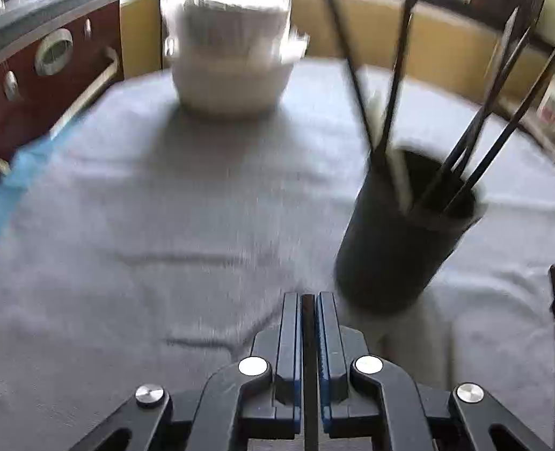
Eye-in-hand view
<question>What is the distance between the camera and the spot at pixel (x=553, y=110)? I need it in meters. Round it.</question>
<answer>0.82</answer>
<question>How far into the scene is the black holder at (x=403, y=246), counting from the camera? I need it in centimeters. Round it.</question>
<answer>18</answer>
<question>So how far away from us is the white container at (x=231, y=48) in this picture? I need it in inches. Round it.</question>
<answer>12</answer>
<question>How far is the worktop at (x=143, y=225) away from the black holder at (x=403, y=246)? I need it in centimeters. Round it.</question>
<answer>21</answer>
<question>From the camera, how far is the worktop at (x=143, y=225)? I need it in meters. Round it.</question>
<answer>0.26</answer>
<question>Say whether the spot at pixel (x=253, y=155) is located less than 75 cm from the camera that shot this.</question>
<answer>yes</answer>
